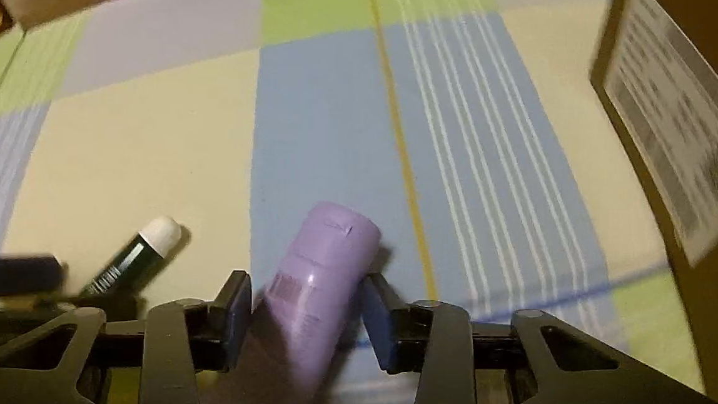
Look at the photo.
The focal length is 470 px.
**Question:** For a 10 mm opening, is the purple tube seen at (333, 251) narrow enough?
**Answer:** no

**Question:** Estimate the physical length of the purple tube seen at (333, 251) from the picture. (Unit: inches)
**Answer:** 1.9 in end to end.

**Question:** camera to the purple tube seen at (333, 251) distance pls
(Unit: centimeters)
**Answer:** The depth is 13.0 cm.

